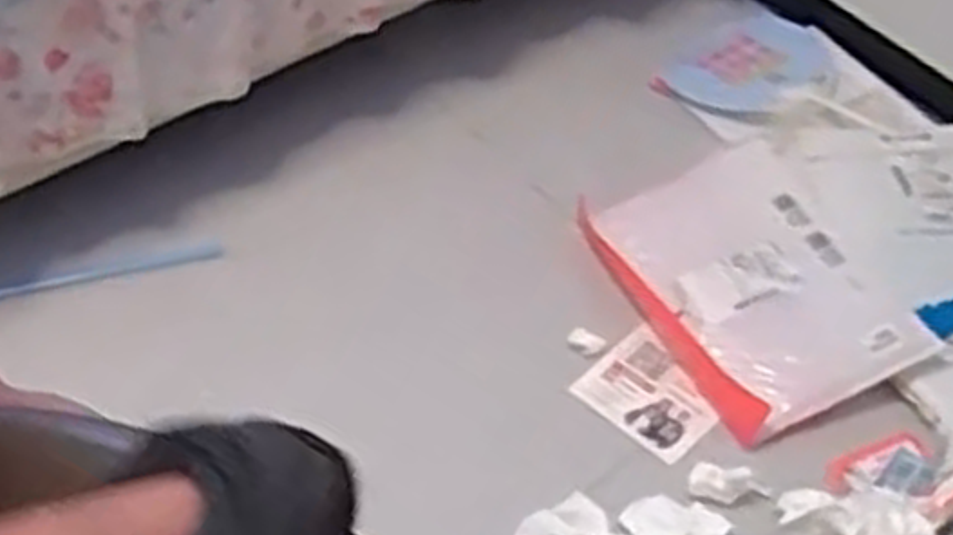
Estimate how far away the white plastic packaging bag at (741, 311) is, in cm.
148.2
